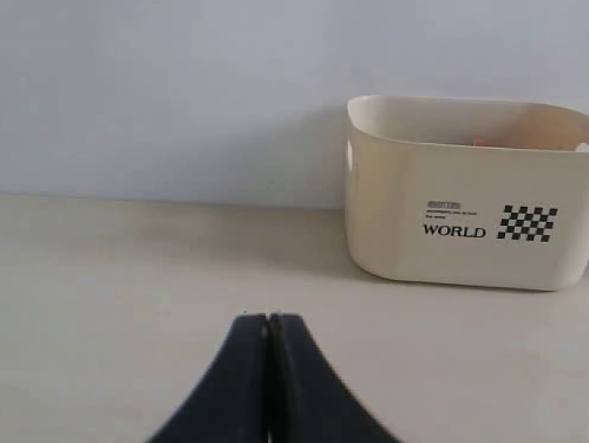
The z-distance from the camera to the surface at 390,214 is 0.54 meters.
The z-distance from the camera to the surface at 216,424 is 0.08 meters.
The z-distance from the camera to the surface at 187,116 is 0.66 meters.
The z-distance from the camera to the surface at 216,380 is 0.09 meters.
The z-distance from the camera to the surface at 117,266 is 0.56 meters.
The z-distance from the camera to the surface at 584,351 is 0.50 meters.
